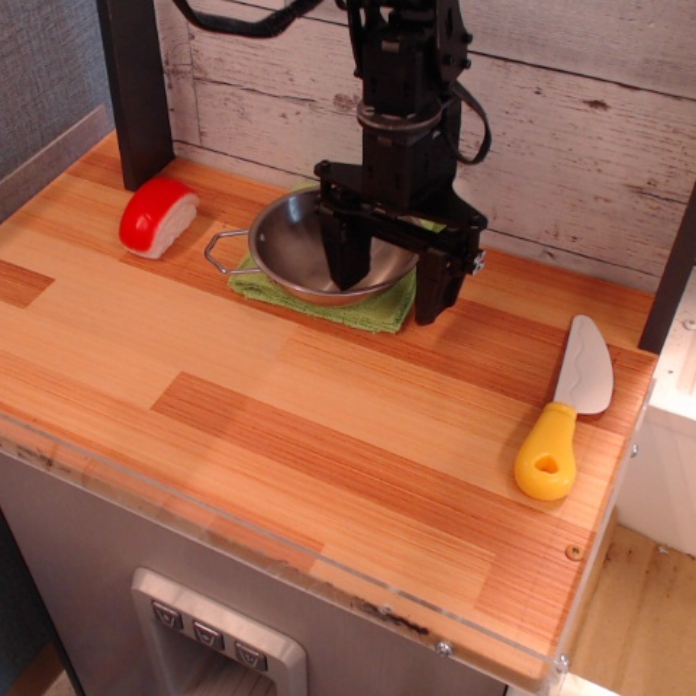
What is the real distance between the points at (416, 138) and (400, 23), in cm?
5.2
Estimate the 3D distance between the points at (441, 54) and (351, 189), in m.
0.089
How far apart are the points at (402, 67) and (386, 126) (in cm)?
2.7
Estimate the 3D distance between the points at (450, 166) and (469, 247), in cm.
4.9
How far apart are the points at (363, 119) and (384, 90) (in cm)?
1.7
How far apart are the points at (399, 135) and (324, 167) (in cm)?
7.0
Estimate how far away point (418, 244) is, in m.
0.447
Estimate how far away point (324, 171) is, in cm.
46.3
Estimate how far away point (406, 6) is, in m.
0.372
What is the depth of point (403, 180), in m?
0.424
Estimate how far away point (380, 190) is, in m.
0.437
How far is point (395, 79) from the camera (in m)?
0.397
